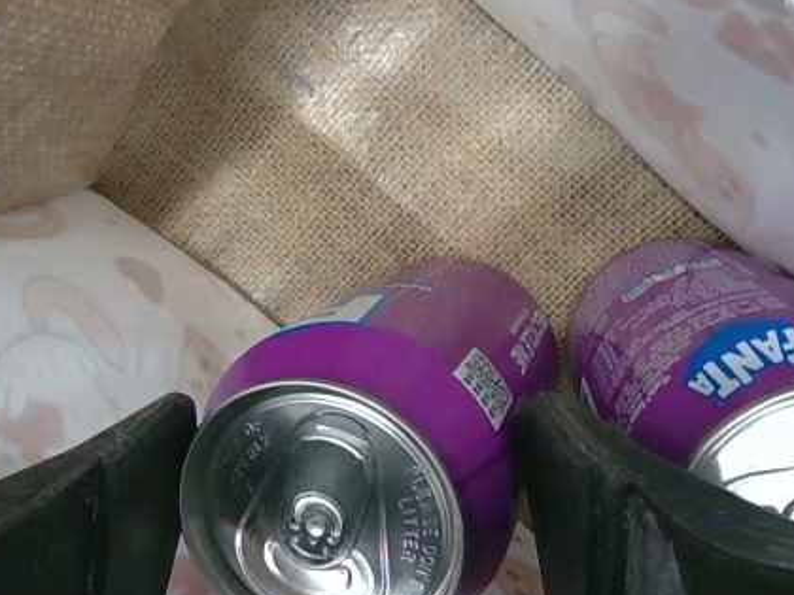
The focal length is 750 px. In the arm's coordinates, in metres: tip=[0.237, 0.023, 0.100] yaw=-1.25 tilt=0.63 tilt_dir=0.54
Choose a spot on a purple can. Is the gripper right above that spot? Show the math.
Purple can: pixel (362, 469)
Spot straight below the gripper: (361, 408)
Error right in the picture: about 0.005 m
Error up in the picture: about 0.003 m
Picture right, in the arm's axes = (cos(yaw), sin(yaw)) = (cos(-1.25), sin(-1.25)) = (0.315, -0.949)
Picture up, in the arm's axes = (-sin(yaw), cos(yaw)) = (0.949, 0.315)
Move = error right * picture right + error up * picture up = 0.005 * (0.315, -0.949) + 0.003 * (0.949, 0.315) = (0.004, -0.004) m
New position = tip + move = (0.237, 0.023) + (0.004, -0.004) = (0.241, 0.019) m
Length of the move = sqrt(0.004^2 + (-0.004)^2) = 0.006 m
Lined up (within 0.02 m)? 0.006 < 0.02, so yes
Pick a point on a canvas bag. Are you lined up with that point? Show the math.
Canvas bag: pixel (362, 148)
Spot straight below the gripper: (361, 408)
Error right in the picture: about -0.016 m
Error up in the picture: about 0.047 m
Picture right, in the arm's axes = (cos(yaw), sin(yaw)) = (cos(-1.25), sin(-1.25)) = (0.315, -0.949)
Picture up, in the arm's axes = (-sin(yaw), cos(yaw)) = (0.949, 0.315)
Move = error right * picture right + error up * picture up = -0.016 * (0.315, -0.949) + 0.047 * (0.949, 0.315) = (0.040, 0.030) m
New position = tip + move = (0.237, 0.023) + (0.040, 0.030) = (0.277, 0.053) m
Length of the move = sqrt(0.040^2 + 0.030^2) = 0.050 m
Lined up (within 0.02 m)? 0.050 >= 0.02, so no
